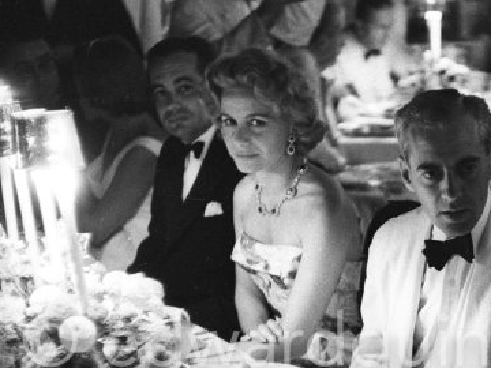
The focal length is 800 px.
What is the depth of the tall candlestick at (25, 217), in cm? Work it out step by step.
Opposite edges: (19, 168), (36, 266)
Real size ~ 30.7 cm
Size in pixels = sqrt((36 - 19)**2 + (266 - 168)**2) = 99 px
Depth = focal length * real size / size in pixels = 800 * 30.7 / 99 = 248.1 cm
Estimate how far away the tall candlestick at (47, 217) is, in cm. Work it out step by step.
Opposite edges: (39, 168), (59, 267)
Real size ~ 29.5 cm
Size in pixels = sqrt((59 - 39)**2 + (267 - 168)**2) = 101 px
Depth = focal length * real size / size in pixels = 800 * 29.5 / 101 = 233.7 cm
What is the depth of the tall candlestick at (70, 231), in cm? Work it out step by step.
Opposite edges: (68, 167), (80, 312)
Real size ~ 38.6 cm
Size in pixels = sqrt((80 - 68)**2 + (312 - 167)**2) = 145 px
Depth = focal length * real size / size in pixels = 800 * 38.6 / 145 = 213.0 cm
